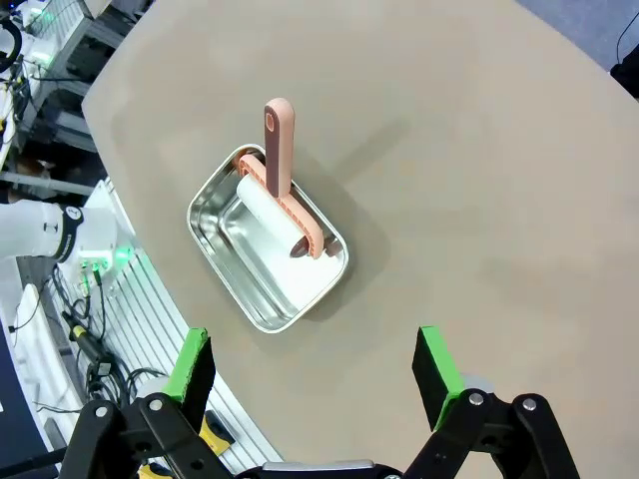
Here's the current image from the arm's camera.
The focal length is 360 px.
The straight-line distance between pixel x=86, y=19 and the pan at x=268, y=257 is one thousand four hundred twenty-eight millimetres.
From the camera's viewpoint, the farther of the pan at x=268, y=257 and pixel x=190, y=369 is the pan at x=268, y=257.
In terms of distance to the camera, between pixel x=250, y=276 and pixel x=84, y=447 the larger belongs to pixel x=250, y=276.
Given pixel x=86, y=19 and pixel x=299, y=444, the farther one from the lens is pixel x=86, y=19.
